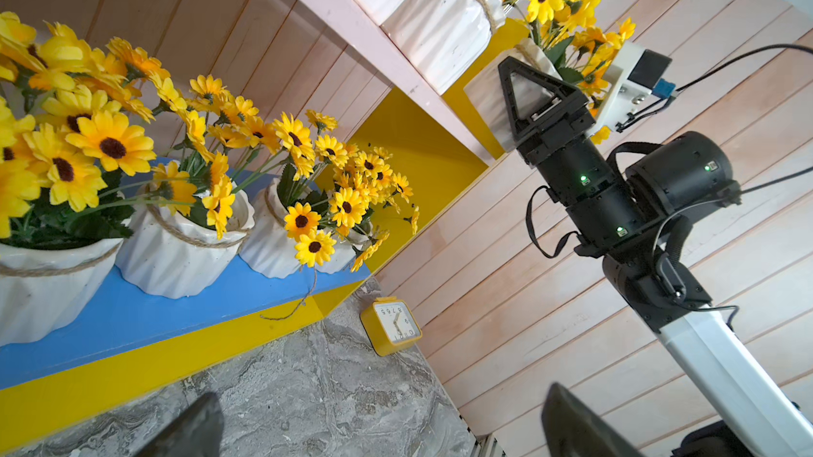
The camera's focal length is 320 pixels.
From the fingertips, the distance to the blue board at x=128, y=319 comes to 24.7 centimeters.
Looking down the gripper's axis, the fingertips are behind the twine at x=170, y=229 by 14.9 centimeters.
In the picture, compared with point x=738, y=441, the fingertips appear higher.
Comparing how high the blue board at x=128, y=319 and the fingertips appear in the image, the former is higher.
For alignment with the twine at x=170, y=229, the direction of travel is left.
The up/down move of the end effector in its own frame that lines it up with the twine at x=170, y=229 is 2.8 centimeters down.
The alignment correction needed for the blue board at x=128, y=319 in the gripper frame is 19.4 centimeters to the left and 8.9 centimeters down.
